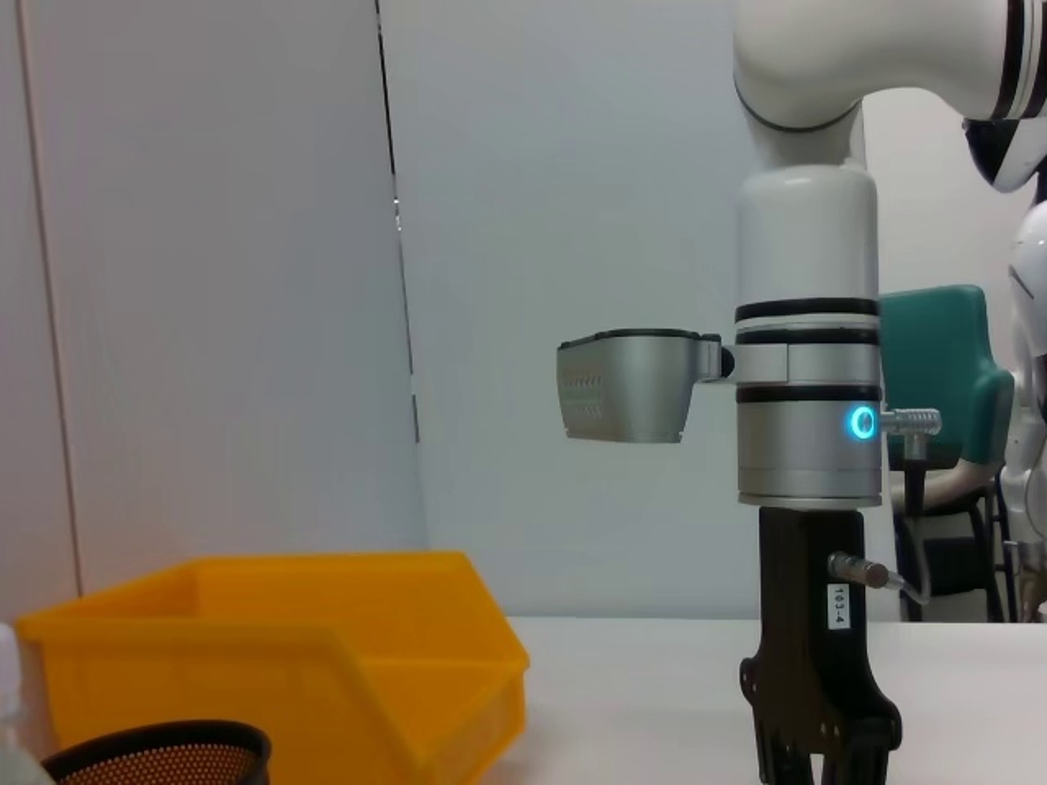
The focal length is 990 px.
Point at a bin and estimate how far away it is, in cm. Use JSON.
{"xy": [280, 656], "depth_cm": 44.3}
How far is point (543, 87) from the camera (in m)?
0.846
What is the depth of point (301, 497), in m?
0.739
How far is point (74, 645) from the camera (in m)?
0.486
